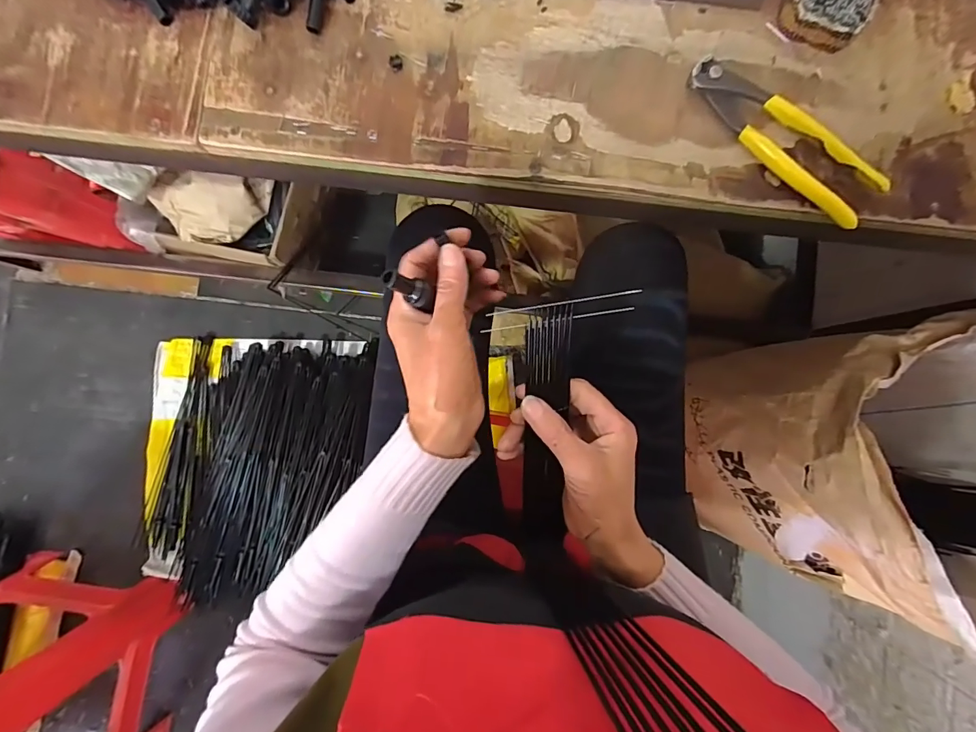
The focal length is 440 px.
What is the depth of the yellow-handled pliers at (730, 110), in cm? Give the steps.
Edges: (688, 81), (858, 217)
Real size parallel to the image plane ≈ 16.6 cm
Apparent size = √((858 - 688)² + (217 - 81)²) = 218 px
Depth = focal length × real size / apparent size = 440 × 16.6 / 218 = 33.5 cm
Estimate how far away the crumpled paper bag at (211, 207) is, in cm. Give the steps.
Edges: (146, 197), (268, 210)
Real size parallel to the image plane ≈ 22.8 cm
Apparent size = √((268 - 146)² + (210 - 197)²) = 123 px
Depth = focal length × real size / apparent size = 440 × 22.8 / 123 = 81.6 cm
